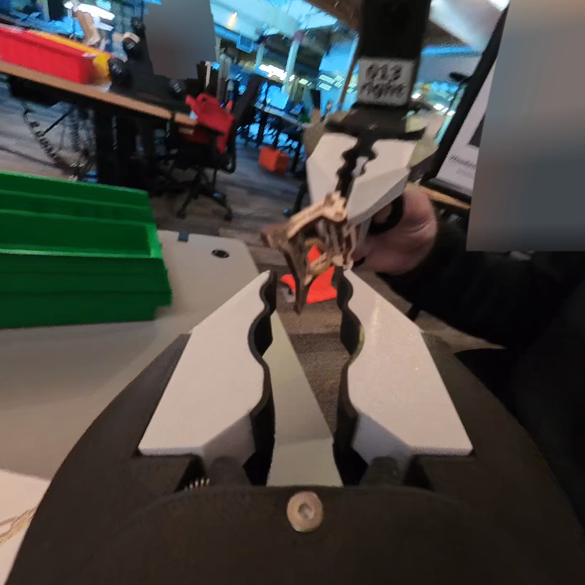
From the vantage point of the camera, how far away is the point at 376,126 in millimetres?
211

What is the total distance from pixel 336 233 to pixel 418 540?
0.379 ft

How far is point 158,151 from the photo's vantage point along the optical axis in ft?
10.513

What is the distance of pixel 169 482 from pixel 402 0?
0.264 m

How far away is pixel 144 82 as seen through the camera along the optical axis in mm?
1447

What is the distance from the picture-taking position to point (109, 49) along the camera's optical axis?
280.2cm

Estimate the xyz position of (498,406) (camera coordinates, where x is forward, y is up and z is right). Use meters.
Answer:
(0.067, -0.027, 0.049)

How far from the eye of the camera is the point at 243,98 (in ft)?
7.648

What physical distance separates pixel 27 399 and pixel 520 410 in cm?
44.1

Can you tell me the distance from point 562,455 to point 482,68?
1.958 feet

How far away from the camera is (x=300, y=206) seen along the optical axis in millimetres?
3477

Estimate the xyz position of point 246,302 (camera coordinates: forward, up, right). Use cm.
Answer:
(10.9, -0.4, -1.6)

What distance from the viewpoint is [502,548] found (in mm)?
42

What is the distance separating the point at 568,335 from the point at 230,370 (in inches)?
12.56

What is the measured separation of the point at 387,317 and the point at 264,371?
4.5cm

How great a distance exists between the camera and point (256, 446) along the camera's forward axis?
0.245ft

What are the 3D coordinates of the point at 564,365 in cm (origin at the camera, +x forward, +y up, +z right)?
(24.2, -6.3, 23.3)

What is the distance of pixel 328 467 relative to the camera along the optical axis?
0.975 ft
